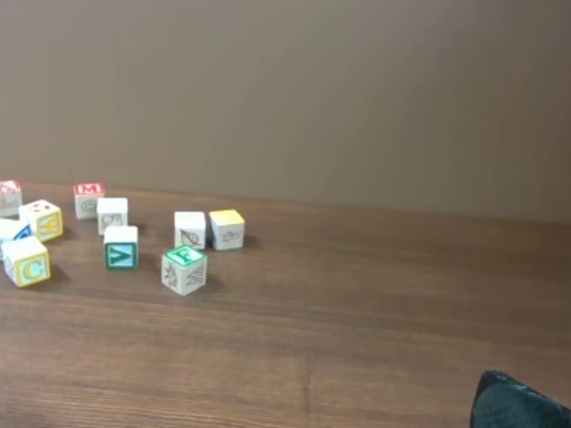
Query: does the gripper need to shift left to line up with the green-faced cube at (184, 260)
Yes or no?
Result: yes
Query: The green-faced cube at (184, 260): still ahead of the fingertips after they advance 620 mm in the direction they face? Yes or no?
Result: no
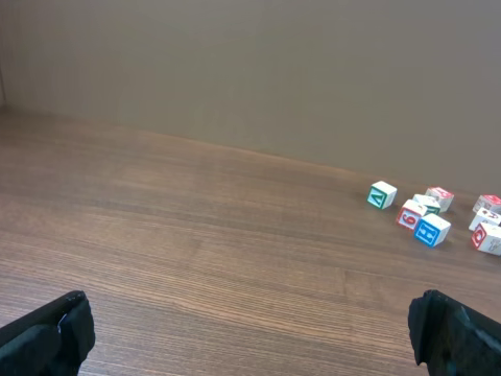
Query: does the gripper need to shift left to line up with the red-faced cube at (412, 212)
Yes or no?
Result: no
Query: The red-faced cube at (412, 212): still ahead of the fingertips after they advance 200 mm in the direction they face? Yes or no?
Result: yes
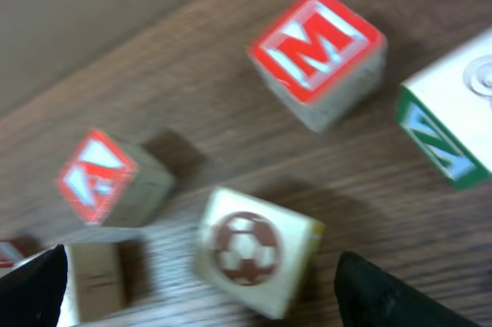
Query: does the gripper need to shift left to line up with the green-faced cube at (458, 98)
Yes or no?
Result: no
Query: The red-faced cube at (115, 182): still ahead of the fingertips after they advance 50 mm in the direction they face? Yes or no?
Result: no
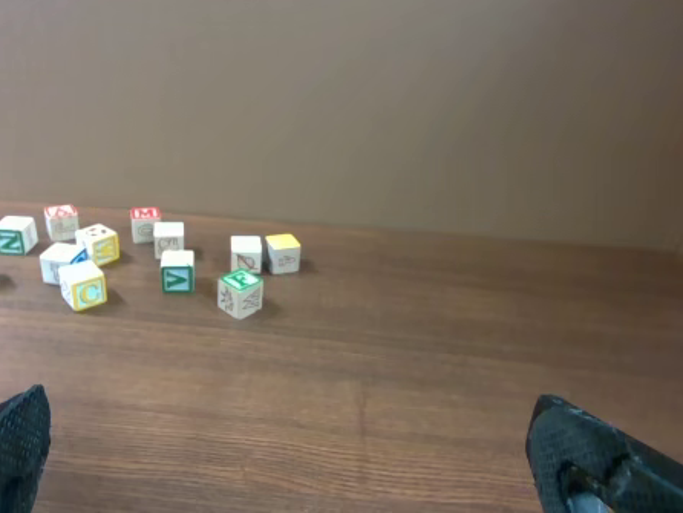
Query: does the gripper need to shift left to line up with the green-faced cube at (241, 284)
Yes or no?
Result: yes
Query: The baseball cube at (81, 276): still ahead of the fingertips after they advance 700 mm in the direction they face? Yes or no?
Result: no
